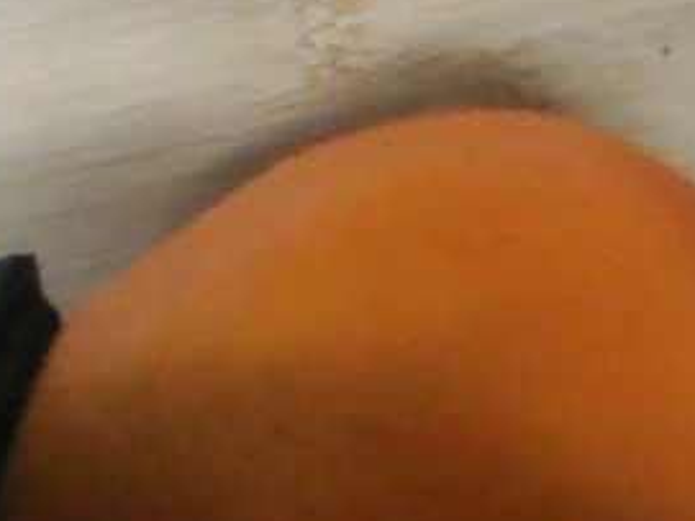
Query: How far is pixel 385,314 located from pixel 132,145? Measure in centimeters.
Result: The distance is about 6.4 centimeters.
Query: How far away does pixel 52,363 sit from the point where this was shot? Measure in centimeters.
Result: Depth: 9.7 centimeters.
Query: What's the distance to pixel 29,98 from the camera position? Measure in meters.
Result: 0.138 meters or so.
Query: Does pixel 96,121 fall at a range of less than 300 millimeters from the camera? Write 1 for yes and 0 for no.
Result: 1
